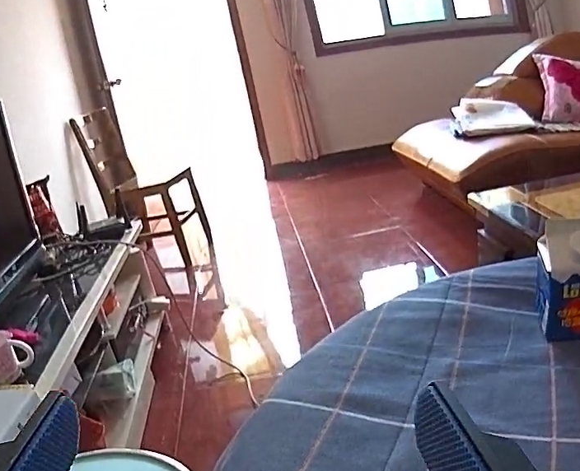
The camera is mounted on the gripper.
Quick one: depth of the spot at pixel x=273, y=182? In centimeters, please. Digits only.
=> 371
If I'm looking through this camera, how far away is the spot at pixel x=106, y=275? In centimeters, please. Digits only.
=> 131
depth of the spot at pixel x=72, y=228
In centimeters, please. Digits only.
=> 207
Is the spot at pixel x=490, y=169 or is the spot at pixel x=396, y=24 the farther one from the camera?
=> spot at pixel x=396, y=24
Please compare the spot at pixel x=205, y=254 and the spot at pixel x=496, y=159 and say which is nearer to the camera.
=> spot at pixel x=496, y=159
